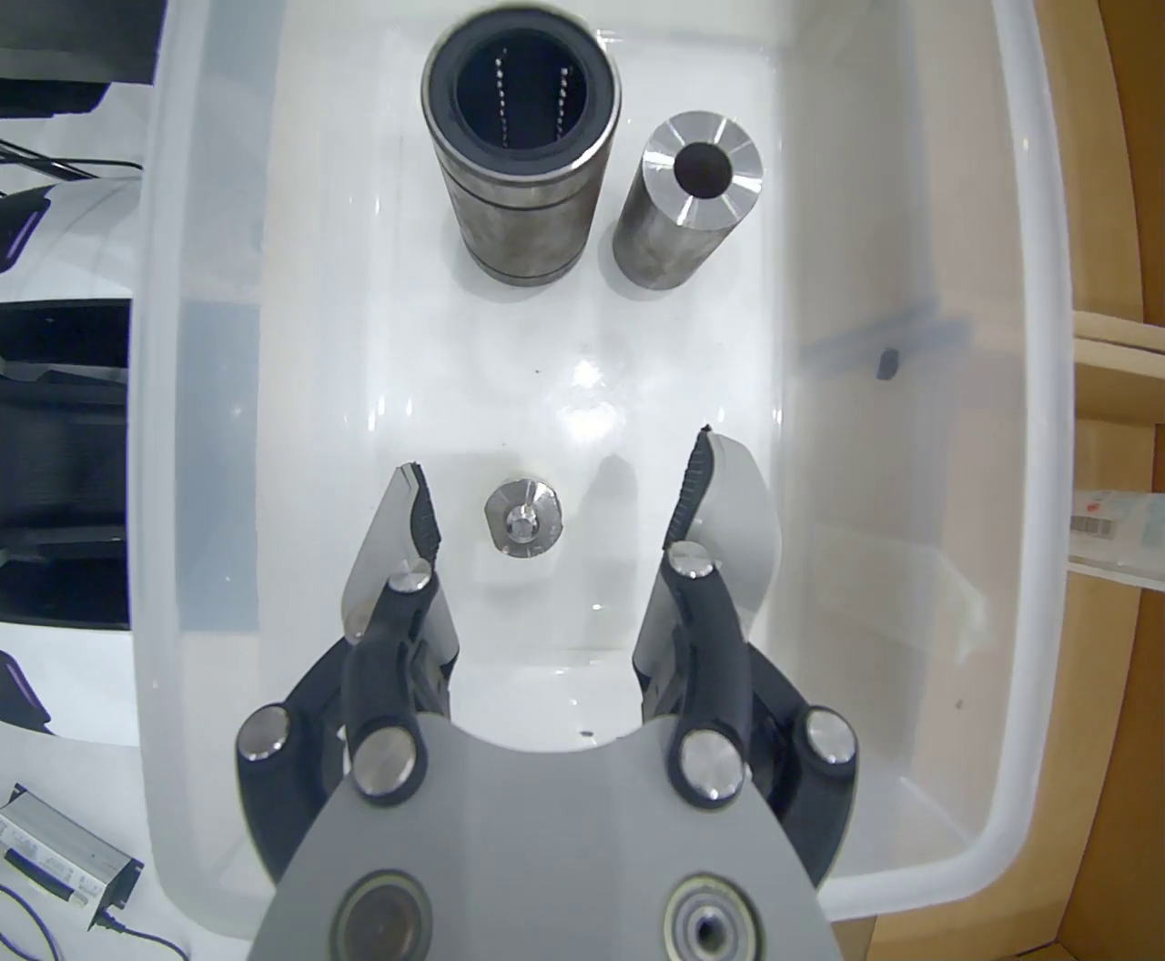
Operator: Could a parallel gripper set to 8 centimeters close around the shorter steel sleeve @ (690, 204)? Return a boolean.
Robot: True
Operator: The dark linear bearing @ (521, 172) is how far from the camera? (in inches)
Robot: Approximately 4.2 inches
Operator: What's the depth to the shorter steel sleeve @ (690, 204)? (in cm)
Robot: Approximately 13.0 centimeters
